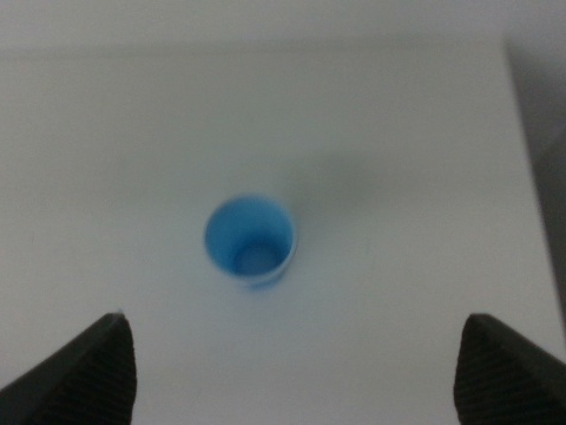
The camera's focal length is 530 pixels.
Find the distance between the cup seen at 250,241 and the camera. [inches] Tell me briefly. The camera sees the cup seen at 250,241 at a depth of 18.4 inches.
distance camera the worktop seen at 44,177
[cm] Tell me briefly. In this image, the depth of the worktop seen at 44,177 is roughly 50.9 centimeters.
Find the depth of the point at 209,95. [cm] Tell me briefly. Seen from the camera, the point at 209,95 lies at a depth of 54.1 centimeters.
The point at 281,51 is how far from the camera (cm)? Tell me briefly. The depth of the point at 281,51 is 55.9 centimeters.
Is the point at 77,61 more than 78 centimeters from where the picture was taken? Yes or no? No.
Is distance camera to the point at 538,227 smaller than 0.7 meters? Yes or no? Yes.
